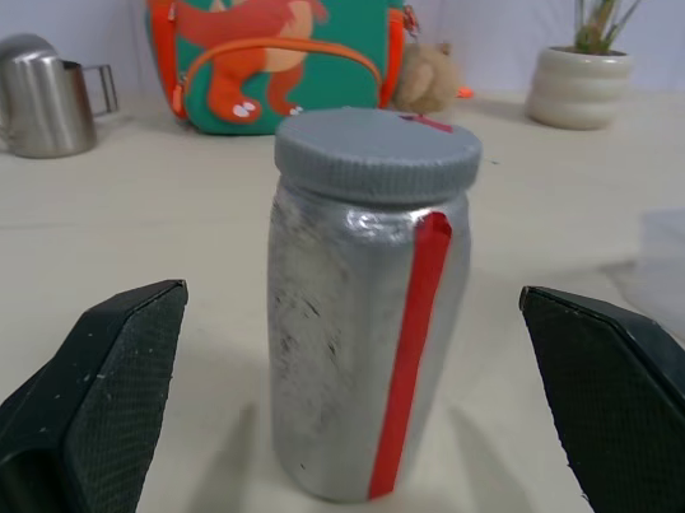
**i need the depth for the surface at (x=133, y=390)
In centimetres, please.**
about 7.3 centimetres

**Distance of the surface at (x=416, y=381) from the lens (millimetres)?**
about 126 millimetres

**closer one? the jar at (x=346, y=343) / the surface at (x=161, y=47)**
the jar at (x=346, y=343)

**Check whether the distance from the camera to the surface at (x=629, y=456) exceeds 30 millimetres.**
yes

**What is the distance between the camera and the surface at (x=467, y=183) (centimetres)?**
about 10.9 centimetres

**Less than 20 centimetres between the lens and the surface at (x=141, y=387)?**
yes

